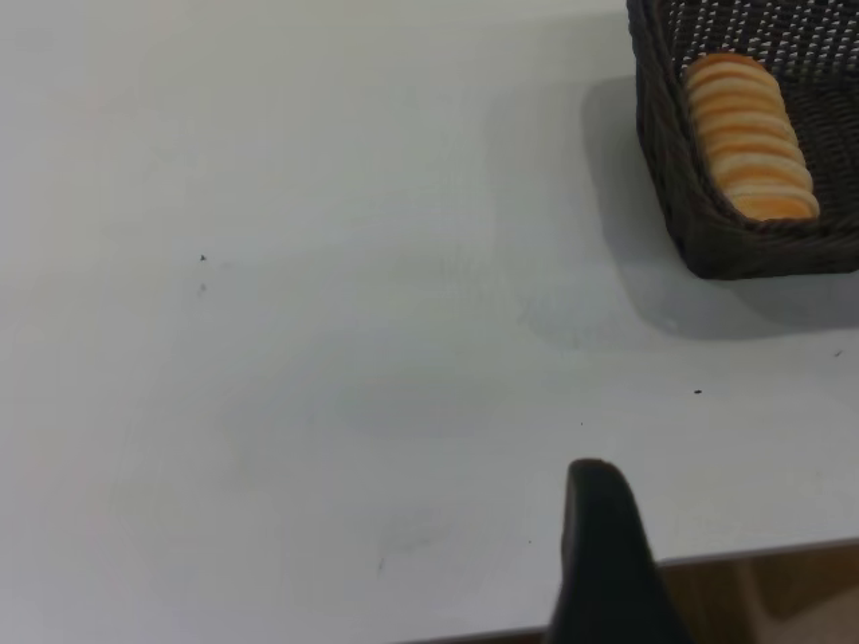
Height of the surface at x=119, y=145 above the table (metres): 0.00
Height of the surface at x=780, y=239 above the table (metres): 0.10
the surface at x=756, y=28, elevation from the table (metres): 0.05
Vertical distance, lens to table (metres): 0.43
